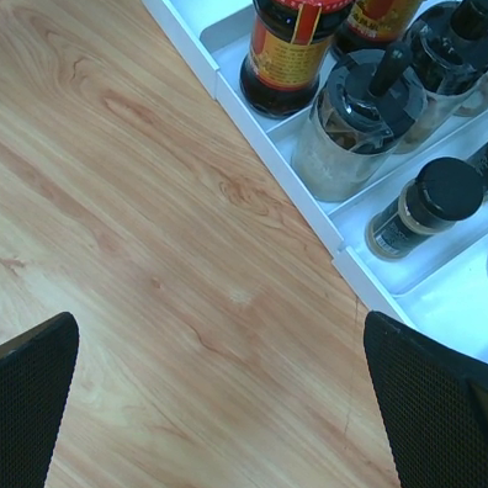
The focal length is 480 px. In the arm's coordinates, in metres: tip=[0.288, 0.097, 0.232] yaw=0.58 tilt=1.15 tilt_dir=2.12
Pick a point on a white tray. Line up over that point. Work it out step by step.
White tray: pixel (436, 290)
Going straight down, the gripper lands at: (201, 370)
Gap right in the picture ≈ 0.188 m
Gap up in the picture ≈ 0.064 m
Picture right, in the arm's axes = (cos(yaw), sin(yaw)) = (cos(0.58), sin(0.58)) = (0.836, 0.548)
Picture up, in the arm's axes = (-sin(yaw), cos(yaw)) = (-0.548, 0.836)
Move = gap right × picture right + gap up × picture up = 0.188 × (0.836, 0.548) + 0.064 × (-0.548, 0.836) = (0.122, 0.157) m
Target = tip + move = (0.288, 0.097) + (0.122, 0.157) = (0.410, 0.254) m
Distance to move = √(0.122² + 0.157²) = 0.199 m
Already lined up (within 0.02 m)? 0.199 ≥ 0.02, so no
